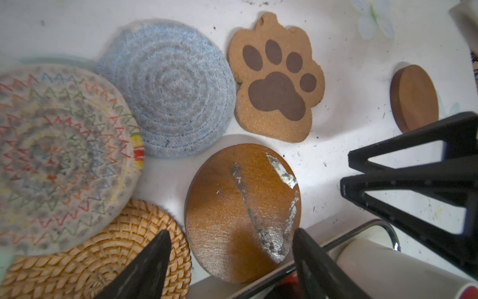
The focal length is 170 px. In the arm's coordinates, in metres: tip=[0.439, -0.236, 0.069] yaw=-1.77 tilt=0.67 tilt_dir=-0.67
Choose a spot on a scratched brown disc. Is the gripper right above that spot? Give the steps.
Scratched brown disc: at (243, 207)
Going straight down, the gripper lands at: (212, 218)
Offset right in the image ≈ 0.026 m
Offset up in the image ≈ 0.006 m
Image right, in the arm's axes = (cos(yaw), sin(yaw)) = (cos(-1.77), sin(-1.77)) = (-0.198, -0.980)
Image up, in the arm's axes = (-sin(yaw), cos(yaw)) = (0.980, -0.198)
Move = offset right · image right + offset up · image up = 0.026 · (-0.198, -0.980) + 0.006 · (0.980, -0.198) = (0.001, -0.027) m
Goal = tip + move = (0.439, -0.236) + (0.001, -0.027) = (0.440, -0.263) m
Length of the move = √(0.001² + (-0.027)²) = 0.027 m
Lined up (within 0.02 m)? 0.027 ≥ 0.02, so no
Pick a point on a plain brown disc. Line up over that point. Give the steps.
Plain brown disc: at (414, 98)
Going straight down, the gripper lands at: (212, 218)
Offset right in the image ≈ 0.306 m
Offset up in the image ≈ 0.131 m
Image right, in the arm's axes = (cos(yaw), sin(yaw)) = (cos(-1.77), sin(-1.77)) = (-0.198, -0.980)
Image up, in the arm's axes = (-sin(yaw), cos(yaw)) = (0.980, -0.198)
Move = offset right · image right + offset up · image up = 0.306 · (-0.198, -0.980) + 0.131 · (0.980, -0.198) = (0.068, -0.326) m
Goal = tip + move = (0.439, -0.236) + (0.068, -0.326) = (0.507, -0.562) m
Length of the move = √(0.068² + (-0.326)²) = 0.333 m
Lined up before the move (within 0.02 m)? 0.333 ≥ 0.02, so no
